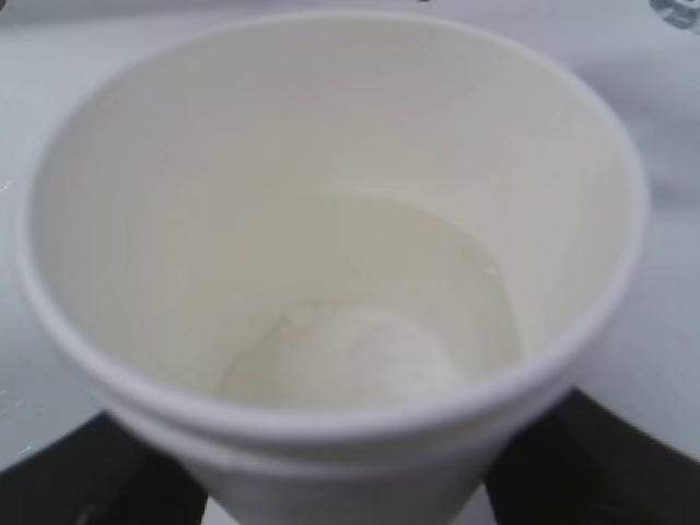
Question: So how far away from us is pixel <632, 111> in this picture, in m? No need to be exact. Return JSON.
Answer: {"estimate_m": 0.28}

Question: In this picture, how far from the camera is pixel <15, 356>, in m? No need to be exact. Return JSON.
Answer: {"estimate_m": 0.18}

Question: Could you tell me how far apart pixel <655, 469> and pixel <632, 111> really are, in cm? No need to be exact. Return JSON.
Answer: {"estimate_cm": 25}

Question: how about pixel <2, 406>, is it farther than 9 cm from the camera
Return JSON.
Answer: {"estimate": true}

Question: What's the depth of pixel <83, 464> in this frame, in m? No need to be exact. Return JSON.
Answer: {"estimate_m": 0.07}

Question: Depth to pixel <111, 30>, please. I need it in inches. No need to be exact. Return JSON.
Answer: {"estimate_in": 14}

